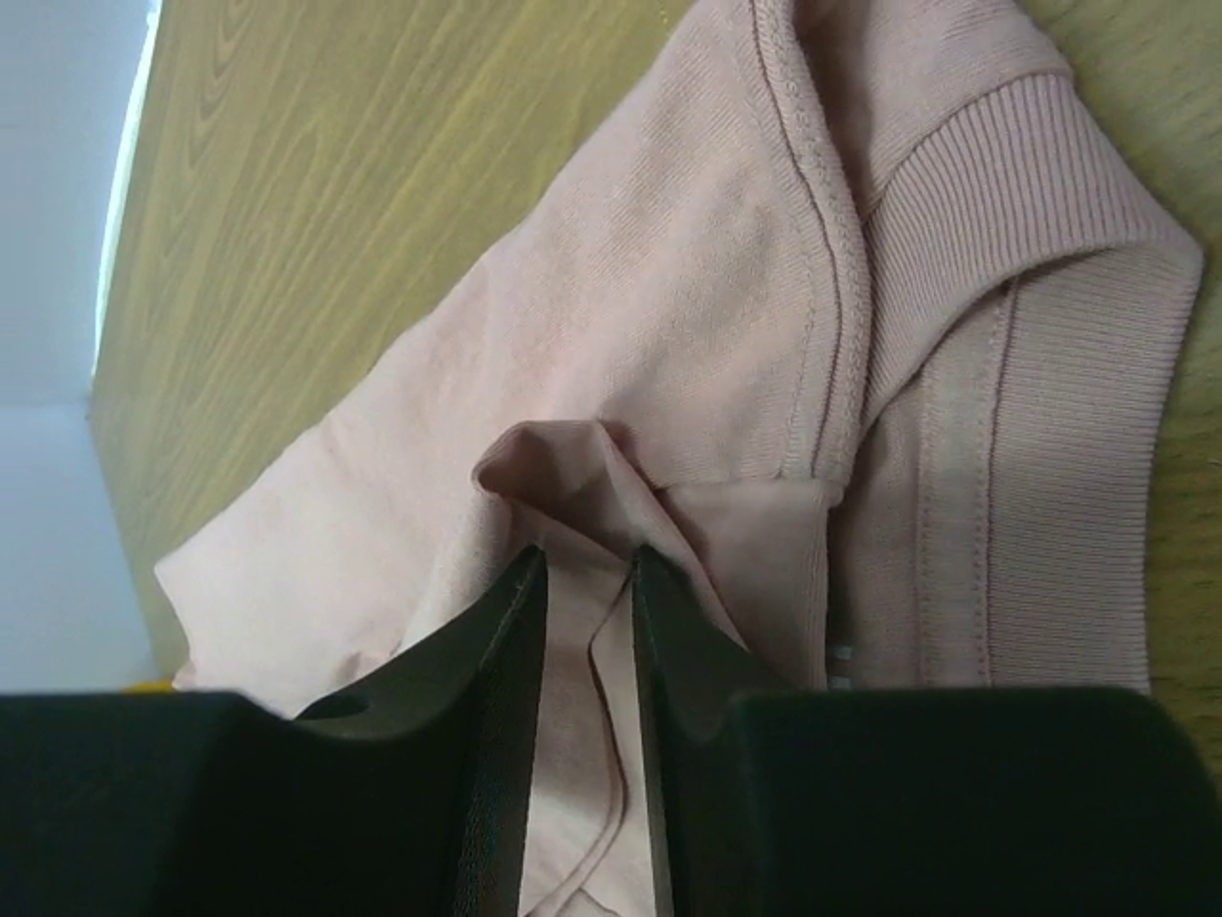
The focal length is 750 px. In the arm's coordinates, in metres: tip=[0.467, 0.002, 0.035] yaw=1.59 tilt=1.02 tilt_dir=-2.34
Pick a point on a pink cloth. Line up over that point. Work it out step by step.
Pink cloth: at (850, 268)
Spot straight below the gripper: (602, 556)
Gap right in the picture ≈ 0.050 m
Gap up in the picture ≈ 0.055 m
Picture right, in the arm's axes = (cos(yaw), sin(yaw)) = (cos(1.59), sin(1.59)) = (-0.019, 1.000)
Picture up, in the arm's axes = (-sin(yaw), cos(yaw)) = (-1.000, -0.019)
Move = gap right · picture right + gap up · picture up = 0.050 · (-0.019, 1.000) + 0.055 · (-1.000, -0.019) = (-0.056, 0.049) m
Target = tip + move = (0.467, 0.002) + (-0.056, 0.049) = (0.411, 0.051) m
Length of the move = √((-0.056)² + 0.049²) = 0.074 m
Lined up already (within 0.02 m)? 0.074 ≥ 0.02, so no
